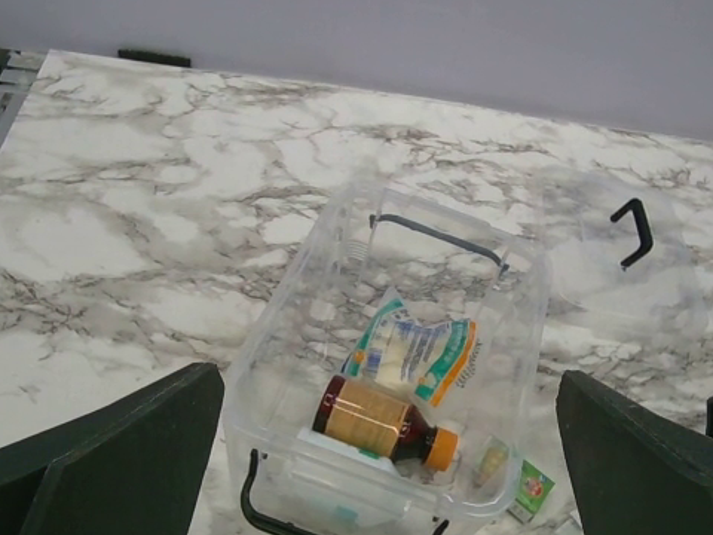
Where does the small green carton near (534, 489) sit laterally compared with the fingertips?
right: 9.7 centimeters
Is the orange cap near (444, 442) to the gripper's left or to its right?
right
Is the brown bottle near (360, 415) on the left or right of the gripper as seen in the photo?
left
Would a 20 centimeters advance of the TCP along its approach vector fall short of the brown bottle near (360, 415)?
no
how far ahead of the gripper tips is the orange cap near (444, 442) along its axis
roughly 11.0 centimeters
